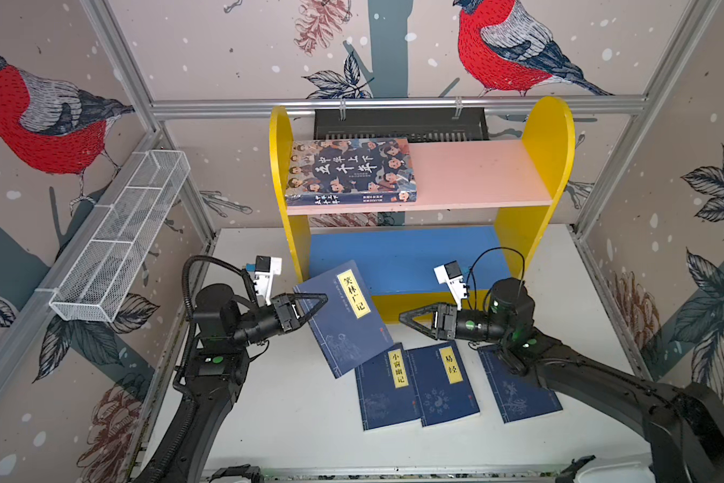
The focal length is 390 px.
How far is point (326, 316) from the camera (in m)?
0.727
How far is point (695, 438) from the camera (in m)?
0.475
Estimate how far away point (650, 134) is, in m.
0.973
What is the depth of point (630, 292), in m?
1.029
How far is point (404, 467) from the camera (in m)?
0.808
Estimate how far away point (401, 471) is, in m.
0.811
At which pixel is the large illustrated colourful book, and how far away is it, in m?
(333, 171), 0.729 m
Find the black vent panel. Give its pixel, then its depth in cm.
(455, 127), 95.3 cm
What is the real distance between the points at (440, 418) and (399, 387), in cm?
11.0
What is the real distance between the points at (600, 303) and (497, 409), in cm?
44.7
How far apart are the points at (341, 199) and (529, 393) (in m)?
0.608
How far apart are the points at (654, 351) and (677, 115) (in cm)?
57.1
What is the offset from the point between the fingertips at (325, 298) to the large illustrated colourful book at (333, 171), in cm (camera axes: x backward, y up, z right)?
0.8, 23.7, 1.5
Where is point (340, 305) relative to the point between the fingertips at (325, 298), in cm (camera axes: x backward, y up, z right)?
-0.8, -1.5, 2.7
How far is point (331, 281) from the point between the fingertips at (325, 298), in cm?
3.5
